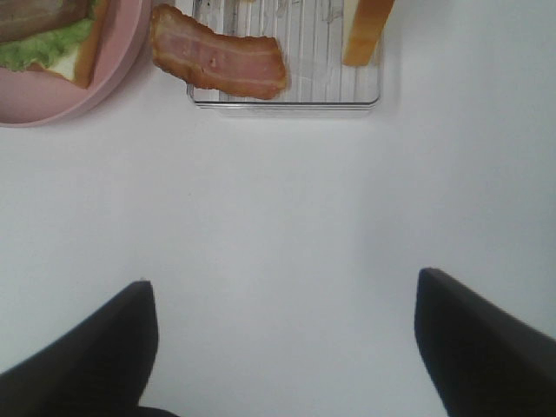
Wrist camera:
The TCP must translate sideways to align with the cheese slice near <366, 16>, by 5.5 centimeters to the right.
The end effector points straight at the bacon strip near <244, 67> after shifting 2.0 centimeters to the left and 4.5 centimeters up.
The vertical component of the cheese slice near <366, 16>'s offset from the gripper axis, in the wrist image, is 7.7 centimeters up.
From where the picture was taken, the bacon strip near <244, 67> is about 31.8 centimeters away.
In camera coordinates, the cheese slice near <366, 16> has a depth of 25.6 centimeters.
